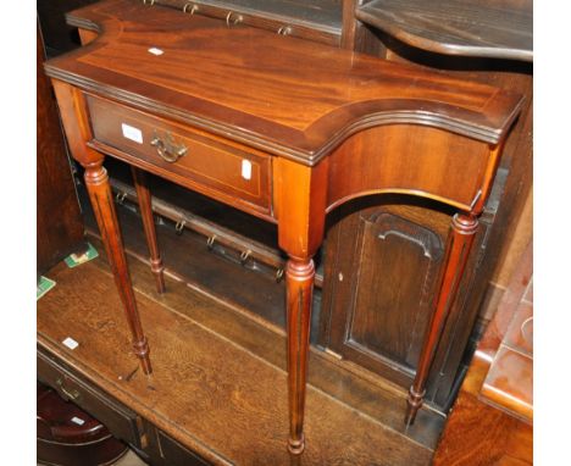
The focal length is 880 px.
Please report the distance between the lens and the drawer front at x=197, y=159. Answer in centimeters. 161.9 centimeters
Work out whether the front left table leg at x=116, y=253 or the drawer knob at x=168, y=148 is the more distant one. the front left table leg
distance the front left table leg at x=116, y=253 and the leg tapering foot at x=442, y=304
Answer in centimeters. 72.5 centimeters
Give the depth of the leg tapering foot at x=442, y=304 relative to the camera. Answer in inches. 72.7 inches
